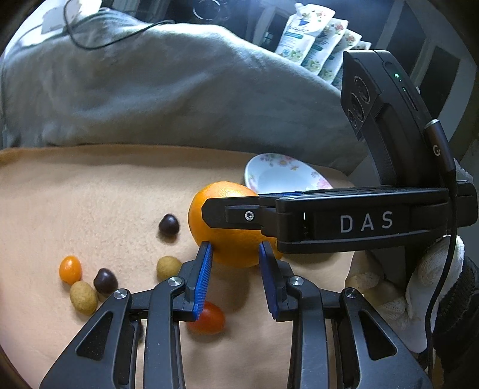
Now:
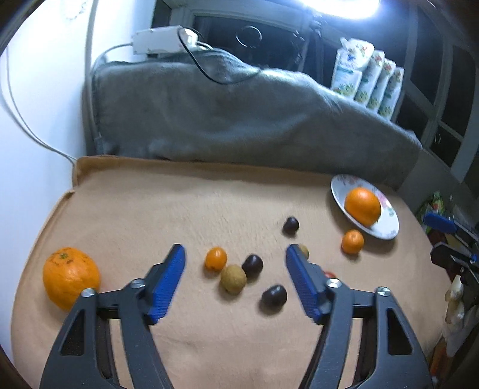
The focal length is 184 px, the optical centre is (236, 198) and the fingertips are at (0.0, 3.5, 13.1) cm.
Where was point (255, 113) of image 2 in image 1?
[138, 77]
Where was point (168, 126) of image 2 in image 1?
[54, 108]
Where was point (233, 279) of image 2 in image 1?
[76, 301]
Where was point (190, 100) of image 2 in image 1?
[69, 74]
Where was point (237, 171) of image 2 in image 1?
[124, 153]
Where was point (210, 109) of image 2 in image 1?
[86, 82]
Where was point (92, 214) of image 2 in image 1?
out of view
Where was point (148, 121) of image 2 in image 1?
[40, 105]
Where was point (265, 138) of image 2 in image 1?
[151, 108]
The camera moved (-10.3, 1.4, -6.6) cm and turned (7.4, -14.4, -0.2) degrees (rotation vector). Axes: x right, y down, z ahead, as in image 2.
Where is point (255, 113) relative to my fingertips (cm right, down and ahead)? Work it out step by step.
Same point in image 1: (138, 77)
Lens distortion: too large to triangulate
Depth: about 27.3 cm
Right of the camera: about 3.2 cm
Down from the camera: about -13.8 cm
From the fingertips = (right, down, depth) - fingertips = (3.2, -13.8, 27.3) - (0.0, 3.5, 13.1) = (3.2, -17.3, 14.2) cm
Would closing now pinch that exact spot? no
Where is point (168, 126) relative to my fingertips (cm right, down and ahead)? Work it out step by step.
Same point in image 1: (54, 108)
Lens distortion: too large to triangulate
Depth: about 27.8 cm
Right of the camera: about -11.3 cm
Down from the camera: about -12.1 cm
From the fingertips = (right, down, depth) - fingertips = (-11.3, -12.1, 27.8) - (0.0, 3.5, 13.1) = (-11.3, -15.6, 14.7) cm
Would closing now pinch that exact spot? no
